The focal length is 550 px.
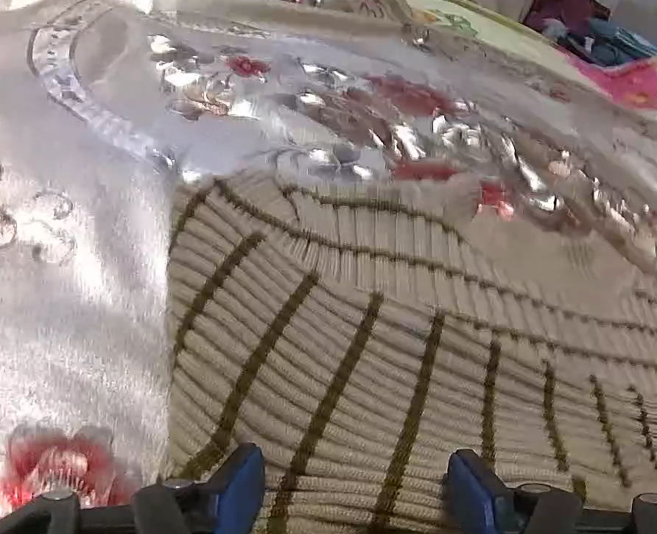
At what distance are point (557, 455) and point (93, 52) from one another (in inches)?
14.12

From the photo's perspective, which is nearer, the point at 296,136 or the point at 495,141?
the point at 296,136

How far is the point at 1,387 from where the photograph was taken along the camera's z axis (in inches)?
5.70

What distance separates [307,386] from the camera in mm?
170

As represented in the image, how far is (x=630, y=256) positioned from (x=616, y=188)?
0.442ft

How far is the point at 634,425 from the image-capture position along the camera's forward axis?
0.654 feet

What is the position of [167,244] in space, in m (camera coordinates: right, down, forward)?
(-0.067, -0.010, 0.223)

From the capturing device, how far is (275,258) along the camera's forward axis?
0.209 meters

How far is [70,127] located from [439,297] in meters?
0.204

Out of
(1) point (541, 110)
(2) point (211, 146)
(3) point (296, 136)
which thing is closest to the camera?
(2) point (211, 146)

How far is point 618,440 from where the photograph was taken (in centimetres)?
19.0

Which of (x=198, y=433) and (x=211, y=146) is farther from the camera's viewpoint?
(x=211, y=146)

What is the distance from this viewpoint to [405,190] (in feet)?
0.906

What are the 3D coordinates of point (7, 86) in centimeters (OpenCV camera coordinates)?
(-18.2, -10.8, 26.5)

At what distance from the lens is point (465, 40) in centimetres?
78.3

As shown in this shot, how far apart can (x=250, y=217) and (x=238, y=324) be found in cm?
6.8

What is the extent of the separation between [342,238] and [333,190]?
0.101 ft

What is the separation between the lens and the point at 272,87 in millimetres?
382

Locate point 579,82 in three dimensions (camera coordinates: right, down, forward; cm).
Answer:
(44.9, -35.0, 89.7)

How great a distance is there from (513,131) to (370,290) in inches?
12.57

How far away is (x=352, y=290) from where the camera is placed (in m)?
0.214

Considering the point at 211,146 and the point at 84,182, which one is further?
the point at 211,146

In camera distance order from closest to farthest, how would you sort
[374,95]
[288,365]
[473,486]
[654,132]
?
[473,486]
[288,365]
[374,95]
[654,132]
